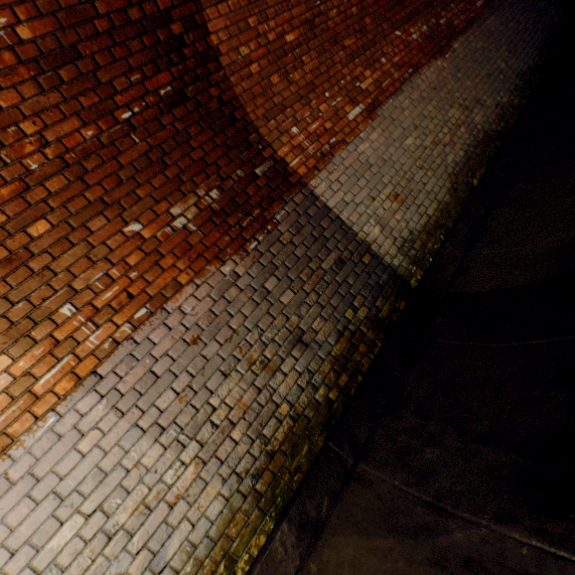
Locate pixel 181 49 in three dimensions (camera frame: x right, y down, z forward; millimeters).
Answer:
(-963, -2164, 3032)

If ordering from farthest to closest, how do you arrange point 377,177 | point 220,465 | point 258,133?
point 377,177, point 258,133, point 220,465

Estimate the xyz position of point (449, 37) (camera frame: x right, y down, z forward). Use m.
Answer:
(2.74, -4.20, 5.54)

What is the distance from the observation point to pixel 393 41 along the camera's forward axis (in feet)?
15.9

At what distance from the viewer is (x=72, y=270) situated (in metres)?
2.36

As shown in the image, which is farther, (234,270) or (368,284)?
(368,284)

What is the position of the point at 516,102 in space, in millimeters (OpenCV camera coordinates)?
(3875, -3129, 5511)

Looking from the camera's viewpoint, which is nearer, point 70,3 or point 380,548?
point 380,548

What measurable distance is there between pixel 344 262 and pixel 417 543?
223 centimetres

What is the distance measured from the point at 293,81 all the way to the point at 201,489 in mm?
4130

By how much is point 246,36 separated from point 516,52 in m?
5.79

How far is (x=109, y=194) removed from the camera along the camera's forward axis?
8.51ft

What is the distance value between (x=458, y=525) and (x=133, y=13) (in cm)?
427

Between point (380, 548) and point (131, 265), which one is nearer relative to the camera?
point (380, 548)

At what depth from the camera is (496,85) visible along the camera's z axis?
5.51 meters

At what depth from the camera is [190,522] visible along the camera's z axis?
6.78 ft

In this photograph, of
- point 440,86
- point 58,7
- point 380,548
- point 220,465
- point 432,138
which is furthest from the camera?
point 440,86

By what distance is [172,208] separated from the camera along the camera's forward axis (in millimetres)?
2789

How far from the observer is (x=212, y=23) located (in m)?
3.22

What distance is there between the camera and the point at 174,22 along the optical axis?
9.75ft

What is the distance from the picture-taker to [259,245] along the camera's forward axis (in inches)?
117

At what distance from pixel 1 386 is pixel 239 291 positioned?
5.45 feet

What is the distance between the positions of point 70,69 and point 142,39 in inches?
27.0
